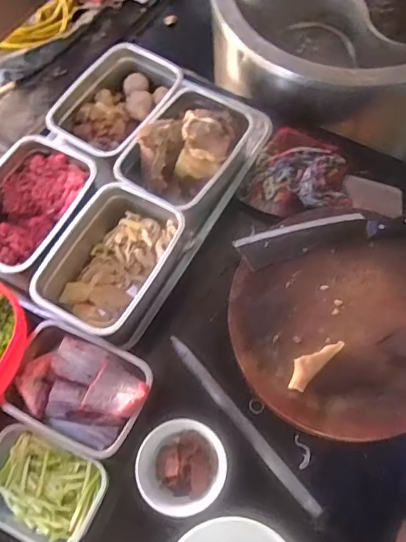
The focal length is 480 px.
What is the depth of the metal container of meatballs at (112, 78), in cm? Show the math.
Edges: (155, 53), (73, 146)
Actual size ≈ 20.7 cm
Size in the image = √((155 - 73)² + (146 - 53)²) = 124 px
Depth = focal length × actual size / size in the image = 480 × 20.7 / 124 = 80.1 cm
